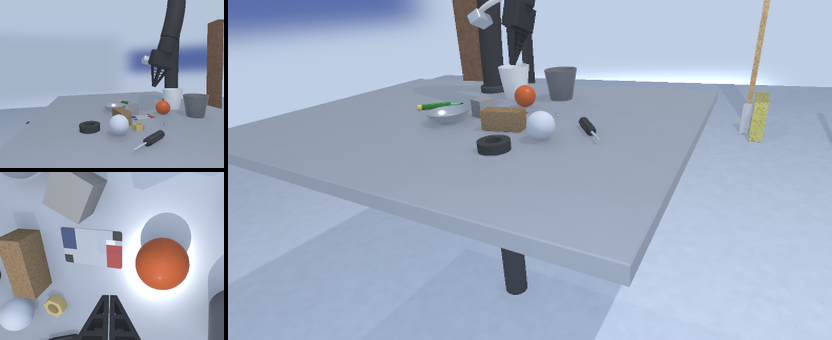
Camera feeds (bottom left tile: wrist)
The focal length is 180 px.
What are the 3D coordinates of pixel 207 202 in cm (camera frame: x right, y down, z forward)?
(9.7, -5.4, 18.5)

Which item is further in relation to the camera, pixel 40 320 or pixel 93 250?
pixel 40 320

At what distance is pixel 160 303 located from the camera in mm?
260

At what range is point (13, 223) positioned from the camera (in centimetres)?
26.9

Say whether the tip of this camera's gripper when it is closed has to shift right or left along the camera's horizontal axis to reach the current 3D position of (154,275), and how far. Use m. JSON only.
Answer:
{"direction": "right", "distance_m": 0.043}

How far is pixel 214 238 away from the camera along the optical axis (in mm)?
199

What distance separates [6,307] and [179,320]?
10.88 inches

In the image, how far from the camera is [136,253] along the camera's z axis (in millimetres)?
235

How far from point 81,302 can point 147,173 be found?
0.218 meters

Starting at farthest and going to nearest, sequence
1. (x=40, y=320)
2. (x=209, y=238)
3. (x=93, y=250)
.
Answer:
1. (x=40, y=320)
2. (x=93, y=250)
3. (x=209, y=238)

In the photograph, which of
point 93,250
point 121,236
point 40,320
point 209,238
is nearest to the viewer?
point 209,238

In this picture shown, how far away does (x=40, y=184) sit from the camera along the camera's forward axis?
0.749 feet

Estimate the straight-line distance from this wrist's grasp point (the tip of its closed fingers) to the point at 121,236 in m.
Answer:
0.114

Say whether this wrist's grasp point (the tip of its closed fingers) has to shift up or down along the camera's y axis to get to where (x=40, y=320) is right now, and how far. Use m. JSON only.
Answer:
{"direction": "down", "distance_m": 0.096}

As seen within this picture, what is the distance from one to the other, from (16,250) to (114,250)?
12.3 cm

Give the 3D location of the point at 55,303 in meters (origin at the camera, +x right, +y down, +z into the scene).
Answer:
(-0.093, 0.078, 0.299)

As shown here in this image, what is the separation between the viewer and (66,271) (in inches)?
11.16

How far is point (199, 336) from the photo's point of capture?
0.268m

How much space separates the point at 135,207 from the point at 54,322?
27.2 cm

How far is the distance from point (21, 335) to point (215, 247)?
42.3 cm

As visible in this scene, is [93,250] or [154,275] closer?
[154,275]

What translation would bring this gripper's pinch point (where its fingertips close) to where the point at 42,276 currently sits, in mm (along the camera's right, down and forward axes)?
(-103, 0, 147)

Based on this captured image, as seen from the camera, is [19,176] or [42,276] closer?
[19,176]

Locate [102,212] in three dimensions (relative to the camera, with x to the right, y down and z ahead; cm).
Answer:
(-1.2, -5.2, 22.3)

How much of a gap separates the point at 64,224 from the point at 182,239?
15.1 cm

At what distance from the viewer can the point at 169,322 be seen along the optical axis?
272 millimetres

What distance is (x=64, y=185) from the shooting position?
0.573 ft
